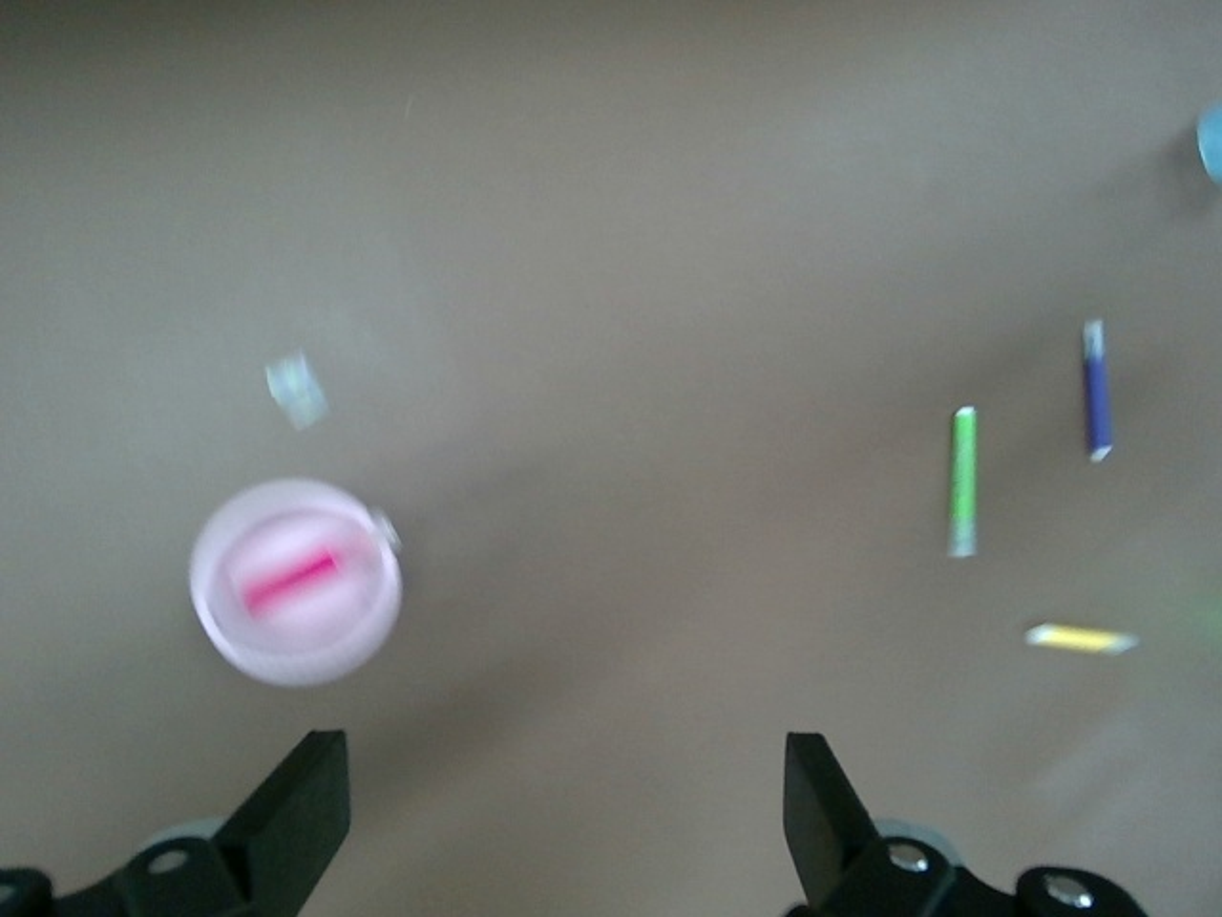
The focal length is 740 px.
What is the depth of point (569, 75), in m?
0.517
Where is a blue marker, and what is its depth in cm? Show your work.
Location: (1093, 335)
Opposite edges: (1092, 321), (1101, 458)
Size in the image = sqrt((1101 - 1092)^2 + (458 - 321)^2) = 137 px
Physical size: about 13.7 cm
Depth = focal length * physical size / size in the image = 740 * 13.7 / 137 = 74.0 cm
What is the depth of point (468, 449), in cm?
48.7
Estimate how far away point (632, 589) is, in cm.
53.2
